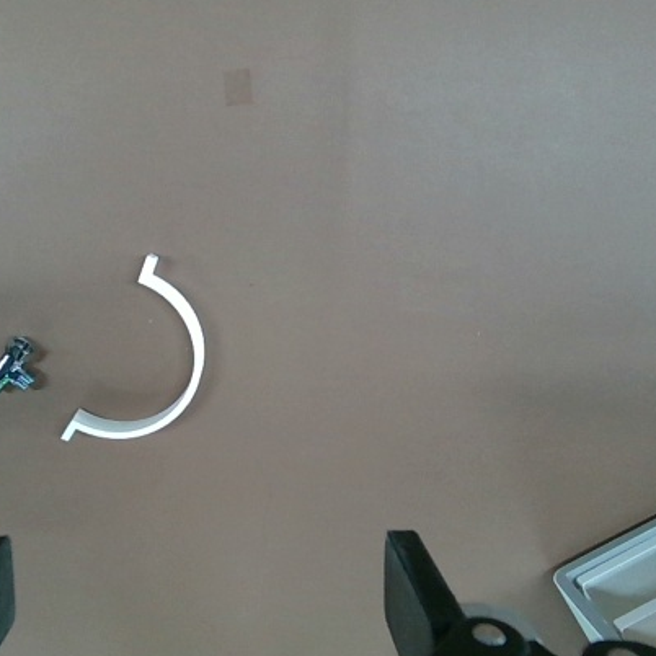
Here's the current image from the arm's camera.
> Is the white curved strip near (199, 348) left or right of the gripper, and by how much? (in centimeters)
It comes to 2.9 centimeters left.
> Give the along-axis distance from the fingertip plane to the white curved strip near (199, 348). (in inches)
The white curved strip near (199, 348): 16.6 inches.
